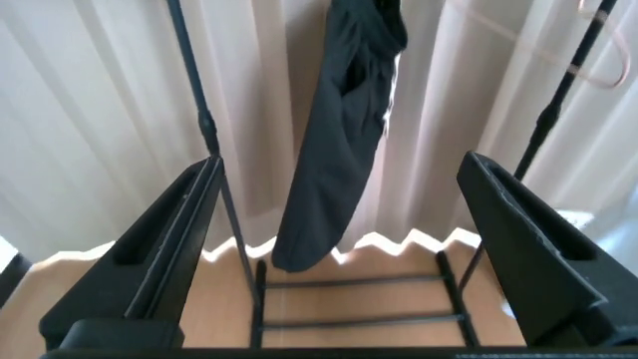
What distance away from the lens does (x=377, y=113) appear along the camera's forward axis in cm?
63.9

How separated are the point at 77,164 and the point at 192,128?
44.3 centimetres

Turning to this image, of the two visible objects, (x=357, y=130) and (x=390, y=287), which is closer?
(x=357, y=130)

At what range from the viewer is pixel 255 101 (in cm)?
91.9

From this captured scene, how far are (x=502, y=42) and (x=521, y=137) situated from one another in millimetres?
383

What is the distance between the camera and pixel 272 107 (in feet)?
3.073

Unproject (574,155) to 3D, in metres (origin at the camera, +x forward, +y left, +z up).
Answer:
(1.101, -0.885, 0.075)

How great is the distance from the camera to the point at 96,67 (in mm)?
874

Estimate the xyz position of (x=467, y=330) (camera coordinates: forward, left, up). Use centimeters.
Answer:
(113.5, -53.5, -53.7)

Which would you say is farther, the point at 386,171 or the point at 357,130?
the point at 386,171

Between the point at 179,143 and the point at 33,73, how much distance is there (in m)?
0.402

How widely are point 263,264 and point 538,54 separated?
47.11 inches

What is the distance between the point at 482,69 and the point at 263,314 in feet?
3.579

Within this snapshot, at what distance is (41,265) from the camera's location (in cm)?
147.4

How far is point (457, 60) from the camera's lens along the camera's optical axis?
0.911 meters

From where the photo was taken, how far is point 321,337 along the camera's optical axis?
1156mm

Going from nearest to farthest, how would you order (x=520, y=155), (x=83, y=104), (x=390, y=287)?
(x=83, y=104)
(x=520, y=155)
(x=390, y=287)

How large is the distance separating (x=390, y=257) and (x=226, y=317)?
2.287ft

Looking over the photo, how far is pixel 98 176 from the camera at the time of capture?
1137mm

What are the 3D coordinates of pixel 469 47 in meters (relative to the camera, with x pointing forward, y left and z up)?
(0.879, -0.417, 0.351)

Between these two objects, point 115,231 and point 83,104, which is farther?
point 115,231

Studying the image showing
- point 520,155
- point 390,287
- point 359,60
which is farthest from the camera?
point 390,287

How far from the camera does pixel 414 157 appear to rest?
1049mm
